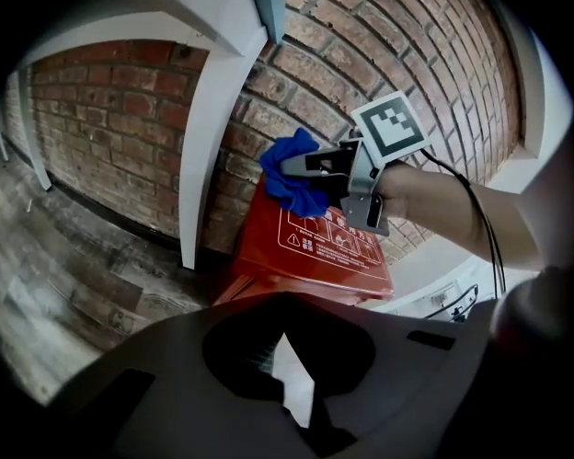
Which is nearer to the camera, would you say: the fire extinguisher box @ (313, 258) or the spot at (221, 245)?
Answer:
The fire extinguisher box @ (313, 258), I think.
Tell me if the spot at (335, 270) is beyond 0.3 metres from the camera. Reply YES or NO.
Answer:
NO.
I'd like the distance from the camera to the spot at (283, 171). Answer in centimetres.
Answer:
19.2 centimetres.
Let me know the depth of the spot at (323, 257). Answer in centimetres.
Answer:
Estimated at 19.5 centimetres.
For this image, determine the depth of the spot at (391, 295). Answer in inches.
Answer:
It's 10.0 inches away.
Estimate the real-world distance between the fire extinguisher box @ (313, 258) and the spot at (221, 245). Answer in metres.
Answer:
approx 0.441 metres
